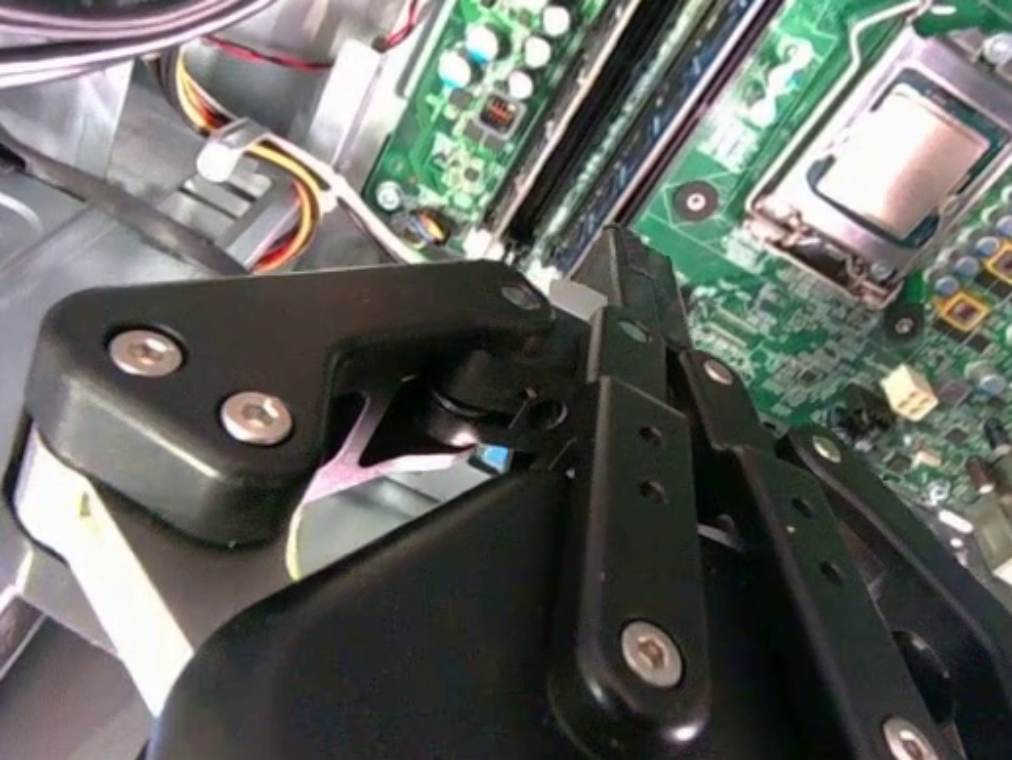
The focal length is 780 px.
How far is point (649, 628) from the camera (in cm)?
6.8
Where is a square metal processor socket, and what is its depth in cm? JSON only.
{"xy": [907, 153], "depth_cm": 19.6}
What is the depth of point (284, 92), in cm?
21.9
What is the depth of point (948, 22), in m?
0.183
